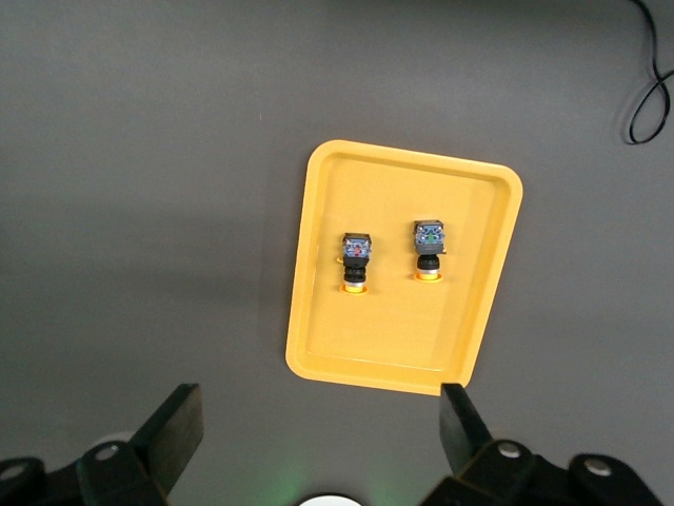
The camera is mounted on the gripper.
1. Please verify whether the lens is less than 100 centimetres from pixel (x=290, y=69). Write 1 for yes and 0 for no.
1
2. Pixel (x=20, y=252) from pixel (x=66, y=63), distance? Roughly is fine.
26 centimetres
3. Depth of pixel (x=282, y=329) from the viewer? Roughly is fine.
59 centimetres
4. Need depth of pixel (x=20, y=252) from the camera. Roughly is fine.
55 centimetres
5. At what distance from the camera does pixel (x=36, y=187) appear? Roughly is fine.
53 centimetres
